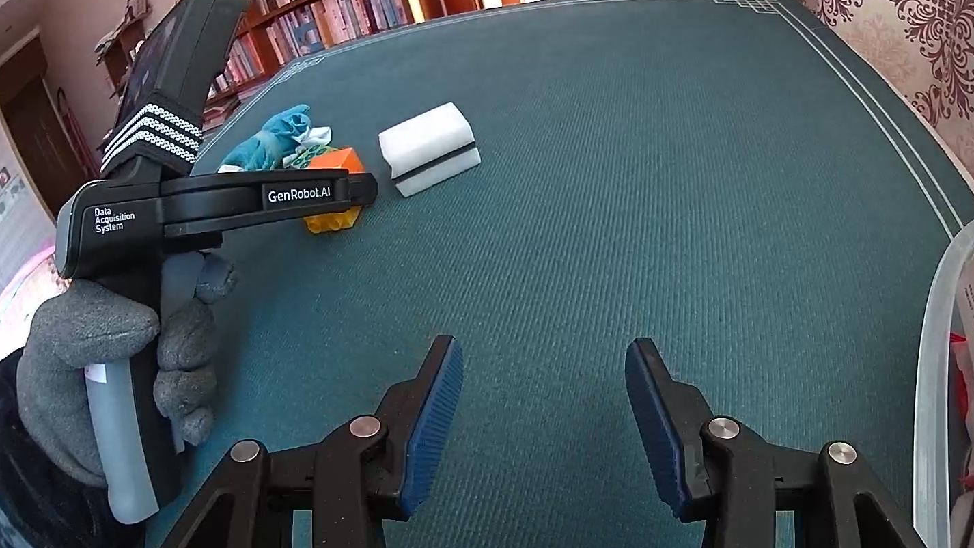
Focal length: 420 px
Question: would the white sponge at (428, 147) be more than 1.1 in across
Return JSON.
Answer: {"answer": true}

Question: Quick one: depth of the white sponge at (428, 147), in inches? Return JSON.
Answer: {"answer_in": 8.9}

